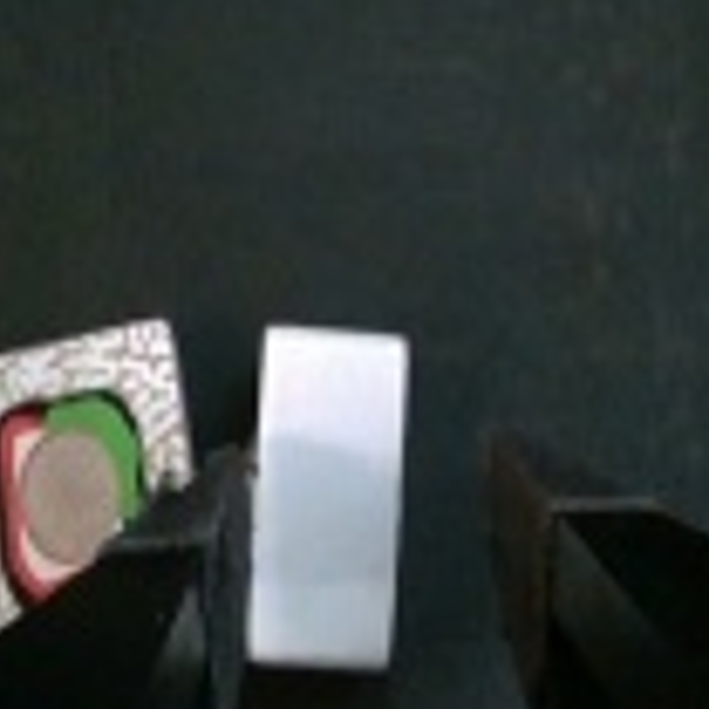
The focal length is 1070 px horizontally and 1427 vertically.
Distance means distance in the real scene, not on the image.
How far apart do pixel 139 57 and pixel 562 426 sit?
0.095 m

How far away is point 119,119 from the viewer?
0.656ft

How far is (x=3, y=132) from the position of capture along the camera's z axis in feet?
0.650

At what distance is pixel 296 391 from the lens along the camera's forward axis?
0.543 ft

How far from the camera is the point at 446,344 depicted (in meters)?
0.200

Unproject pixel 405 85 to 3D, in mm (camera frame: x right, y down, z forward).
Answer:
(10, -38, 204)

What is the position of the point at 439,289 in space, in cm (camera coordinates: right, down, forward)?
(1.6, -0.9, 20.1)

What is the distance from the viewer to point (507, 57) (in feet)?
0.677

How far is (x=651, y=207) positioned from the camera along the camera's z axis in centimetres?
20.6

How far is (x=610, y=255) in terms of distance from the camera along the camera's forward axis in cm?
20.4

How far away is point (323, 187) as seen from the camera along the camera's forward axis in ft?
0.660

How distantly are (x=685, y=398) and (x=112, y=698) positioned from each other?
143mm

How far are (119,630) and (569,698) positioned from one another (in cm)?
5.3

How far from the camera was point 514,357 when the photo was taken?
0.658 ft

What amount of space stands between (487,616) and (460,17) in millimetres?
85

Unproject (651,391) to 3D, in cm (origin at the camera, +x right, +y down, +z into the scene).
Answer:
(5.5, 0.5, 20.2)

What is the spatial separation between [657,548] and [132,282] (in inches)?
4.62

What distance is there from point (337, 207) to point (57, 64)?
56 mm
